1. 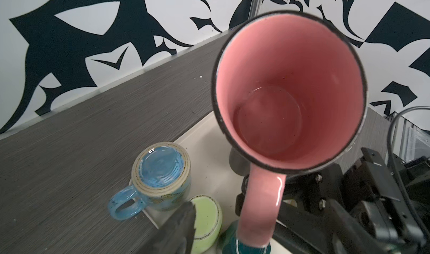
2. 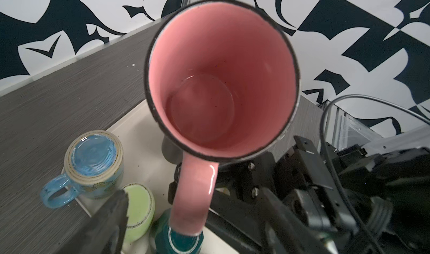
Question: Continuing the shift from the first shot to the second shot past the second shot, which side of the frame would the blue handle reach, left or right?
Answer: left

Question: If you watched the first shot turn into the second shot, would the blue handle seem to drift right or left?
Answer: left

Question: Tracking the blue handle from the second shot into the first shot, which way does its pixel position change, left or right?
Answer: right

